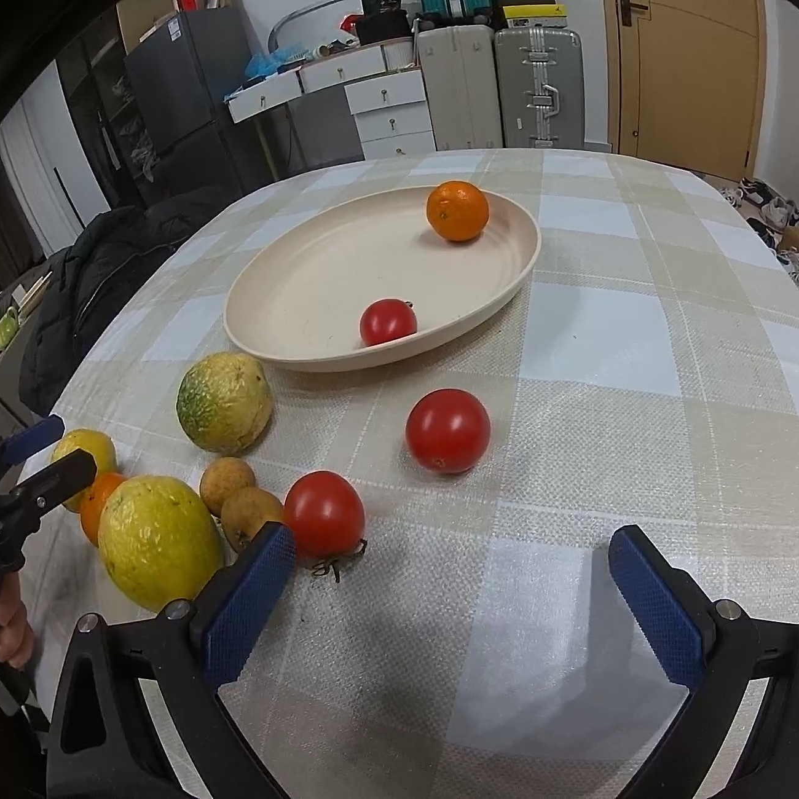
Query: From the camera's view, to catch the green-yellow fruit at pixel (226,395) before it topples sideways into the red tomato at pixel (448,428), put the support on its right or left side?
Result: Right.
Query: A point one quarter of the way from the green-yellow fruit at pixel (226,395) toward the red tomato at pixel (448,428) lies on which side of the green-yellow fruit at pixel (226,395), right or left?
Result: Right.
